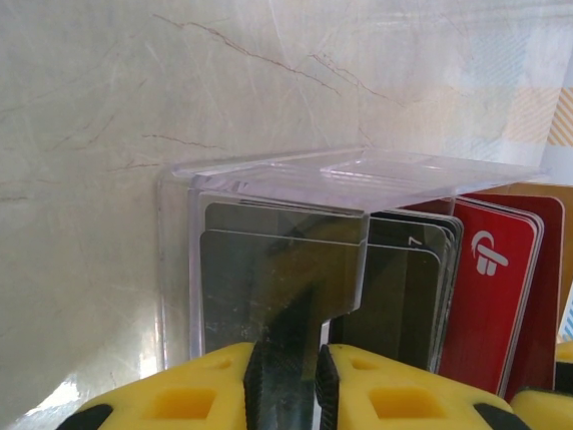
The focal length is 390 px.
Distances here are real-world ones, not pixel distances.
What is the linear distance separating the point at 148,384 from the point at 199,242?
34mm

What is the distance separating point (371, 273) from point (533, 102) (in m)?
0.416

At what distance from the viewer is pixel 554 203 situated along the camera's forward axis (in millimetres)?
98

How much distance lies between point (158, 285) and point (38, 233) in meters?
0.032

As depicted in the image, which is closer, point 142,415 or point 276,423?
point 142,415

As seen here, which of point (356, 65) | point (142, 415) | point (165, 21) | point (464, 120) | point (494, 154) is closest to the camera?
point (142, 415)

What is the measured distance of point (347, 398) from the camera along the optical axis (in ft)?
0.210

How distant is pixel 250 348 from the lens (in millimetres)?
84

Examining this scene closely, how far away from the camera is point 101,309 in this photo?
0.291 ft

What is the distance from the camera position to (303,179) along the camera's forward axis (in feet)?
0.362

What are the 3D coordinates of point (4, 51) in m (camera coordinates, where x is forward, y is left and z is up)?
(0.065, 0.047, 0.027)

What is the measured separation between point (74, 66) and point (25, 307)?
0.047 meters

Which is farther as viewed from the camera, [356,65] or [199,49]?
[356,65]

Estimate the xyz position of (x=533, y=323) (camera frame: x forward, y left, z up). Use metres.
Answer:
(0.103, -0.065, -0.029)

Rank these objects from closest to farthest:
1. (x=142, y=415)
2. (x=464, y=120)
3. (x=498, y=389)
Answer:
(x=142, y=415) < (x=498, y=389) < (x=464, y=120)

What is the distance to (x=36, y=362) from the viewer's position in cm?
8.0

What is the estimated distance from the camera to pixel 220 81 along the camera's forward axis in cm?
10.0

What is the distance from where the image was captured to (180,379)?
71mm

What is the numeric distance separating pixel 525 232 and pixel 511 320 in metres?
0.023

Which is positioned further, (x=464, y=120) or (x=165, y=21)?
(x=464, y=120)

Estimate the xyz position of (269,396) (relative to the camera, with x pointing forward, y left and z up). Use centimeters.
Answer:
(9.6, 0.4, -4.5)

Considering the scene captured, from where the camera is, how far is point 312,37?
0.122m

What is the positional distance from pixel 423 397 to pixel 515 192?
0.077m
